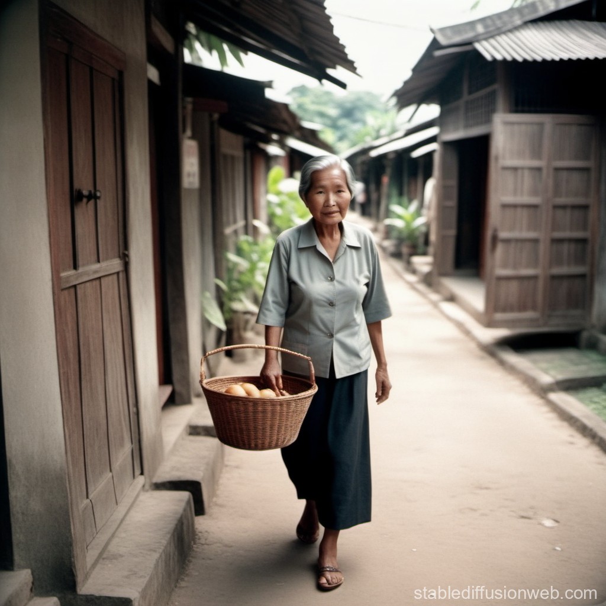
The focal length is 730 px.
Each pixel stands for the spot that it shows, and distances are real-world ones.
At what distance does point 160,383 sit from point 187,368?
0.82ft

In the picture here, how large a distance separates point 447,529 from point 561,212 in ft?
17.7

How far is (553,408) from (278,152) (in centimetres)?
1081

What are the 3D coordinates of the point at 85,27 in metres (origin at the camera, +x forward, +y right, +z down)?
(3.22, -0.95, -1.21)

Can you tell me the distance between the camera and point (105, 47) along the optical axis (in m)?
3.54

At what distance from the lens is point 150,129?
19.0 ft

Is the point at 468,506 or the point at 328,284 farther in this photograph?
the point at 468,506

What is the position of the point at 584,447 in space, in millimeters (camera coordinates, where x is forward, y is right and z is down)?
(5832, 2234, 1149)

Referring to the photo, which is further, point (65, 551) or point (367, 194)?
point (367, 194)

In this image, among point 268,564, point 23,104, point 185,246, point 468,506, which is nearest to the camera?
point 23,104

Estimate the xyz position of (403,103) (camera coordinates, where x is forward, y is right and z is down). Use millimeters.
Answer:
(13992, 1911, -3805)

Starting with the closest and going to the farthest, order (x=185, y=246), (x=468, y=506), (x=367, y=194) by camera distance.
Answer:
(x=468, y=506) → (x=185, y=246) → (x=367, y=194)

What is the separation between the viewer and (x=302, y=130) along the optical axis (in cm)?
949

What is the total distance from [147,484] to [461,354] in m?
5.78

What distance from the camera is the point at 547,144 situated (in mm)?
8500

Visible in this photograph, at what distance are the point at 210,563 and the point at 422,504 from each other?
1503mm

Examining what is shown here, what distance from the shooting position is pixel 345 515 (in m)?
3.70

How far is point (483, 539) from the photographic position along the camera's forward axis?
4238mm

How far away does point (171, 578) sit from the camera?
365 cm

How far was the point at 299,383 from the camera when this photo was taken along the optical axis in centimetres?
362

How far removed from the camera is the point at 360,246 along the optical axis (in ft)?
12.1

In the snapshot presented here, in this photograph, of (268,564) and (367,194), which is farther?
(367,194)

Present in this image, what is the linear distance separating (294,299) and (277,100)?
15.5 feet
